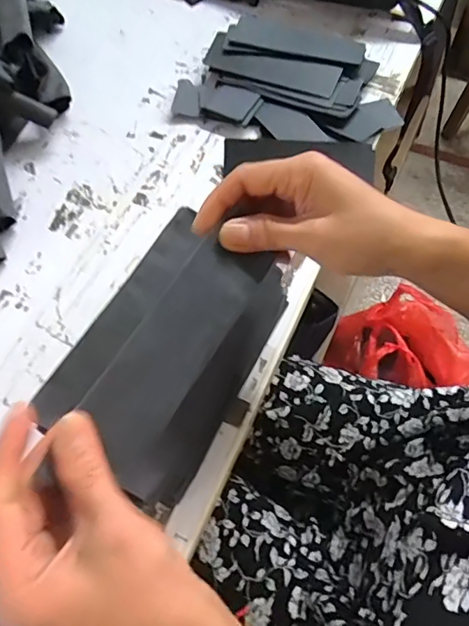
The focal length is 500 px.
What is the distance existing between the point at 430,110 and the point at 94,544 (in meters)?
1.39

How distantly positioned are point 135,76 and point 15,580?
0.53 metres

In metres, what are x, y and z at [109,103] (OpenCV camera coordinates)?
(-0.139, -0.236, 0.566)

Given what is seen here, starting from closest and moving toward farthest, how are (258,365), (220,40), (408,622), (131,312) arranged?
(408,622) → (131,312) → (258,365) → (220,40)

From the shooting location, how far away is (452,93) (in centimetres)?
155.0

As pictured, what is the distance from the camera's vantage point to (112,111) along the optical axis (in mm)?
562

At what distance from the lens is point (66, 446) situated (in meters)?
0.26

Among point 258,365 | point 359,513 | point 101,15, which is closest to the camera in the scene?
point 258,365

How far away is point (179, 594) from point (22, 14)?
555 mm

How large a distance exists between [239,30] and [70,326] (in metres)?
0.38

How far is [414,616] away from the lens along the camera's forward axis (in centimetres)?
27.5

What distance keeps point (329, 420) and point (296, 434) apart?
0.126ft

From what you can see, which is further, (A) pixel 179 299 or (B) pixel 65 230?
(B) pixel 65 230

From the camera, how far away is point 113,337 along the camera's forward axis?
14.60 inches

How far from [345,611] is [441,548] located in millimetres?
168

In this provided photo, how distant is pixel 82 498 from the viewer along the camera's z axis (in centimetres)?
25.2

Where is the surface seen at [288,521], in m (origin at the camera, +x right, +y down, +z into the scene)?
(0.061, 0.225, 0.566)

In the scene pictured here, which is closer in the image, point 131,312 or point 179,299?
point 179,299

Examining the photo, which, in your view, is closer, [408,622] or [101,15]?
[408,622]

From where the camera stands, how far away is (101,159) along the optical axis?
1.762 feet

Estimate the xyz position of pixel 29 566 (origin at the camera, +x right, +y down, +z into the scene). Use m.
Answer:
(-0.088, 0.109, 0.240)

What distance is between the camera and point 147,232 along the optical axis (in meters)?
0.49

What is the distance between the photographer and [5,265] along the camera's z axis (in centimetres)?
49.0
